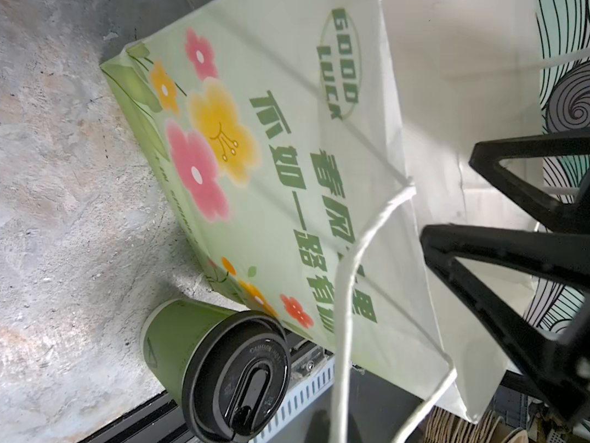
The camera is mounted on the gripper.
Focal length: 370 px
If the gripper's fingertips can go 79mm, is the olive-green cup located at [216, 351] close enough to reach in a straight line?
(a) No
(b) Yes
a
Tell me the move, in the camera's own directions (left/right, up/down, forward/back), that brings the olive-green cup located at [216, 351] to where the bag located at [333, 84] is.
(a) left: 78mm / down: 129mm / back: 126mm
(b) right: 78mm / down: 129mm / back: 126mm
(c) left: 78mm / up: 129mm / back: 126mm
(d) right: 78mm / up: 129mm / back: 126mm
d
